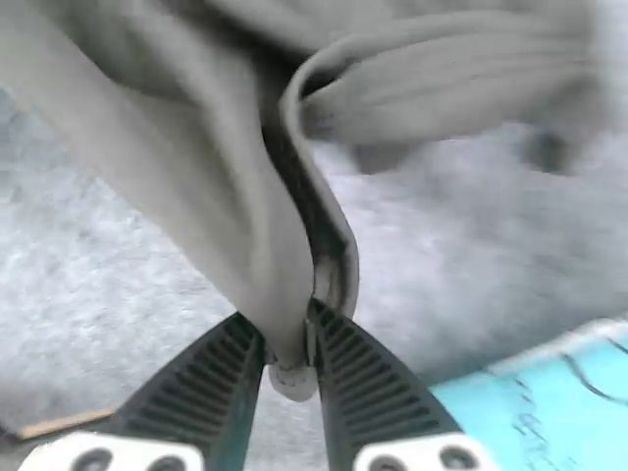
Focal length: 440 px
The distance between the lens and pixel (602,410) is 23 cm.
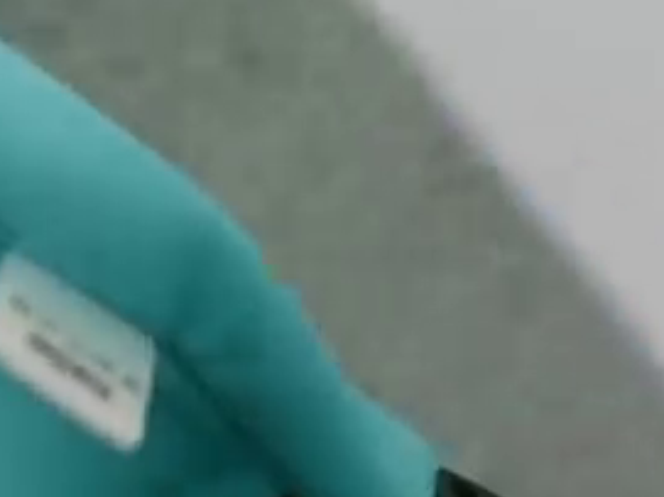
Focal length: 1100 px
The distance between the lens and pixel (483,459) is 35 cm.
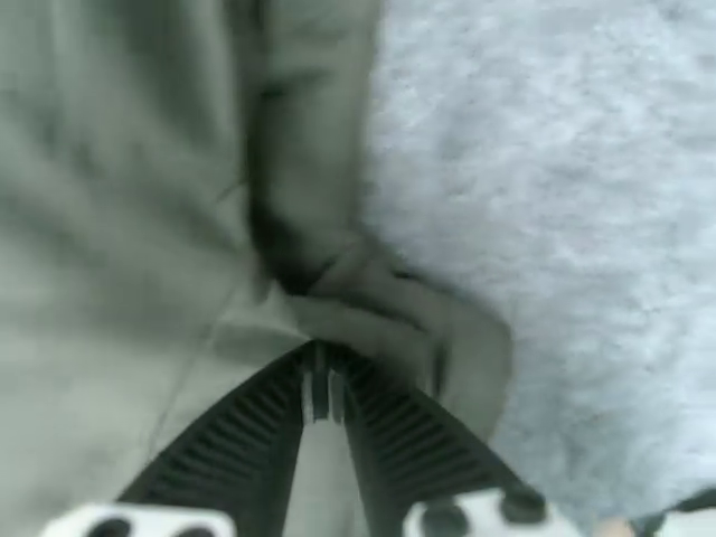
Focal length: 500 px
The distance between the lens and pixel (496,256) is 12 cm.
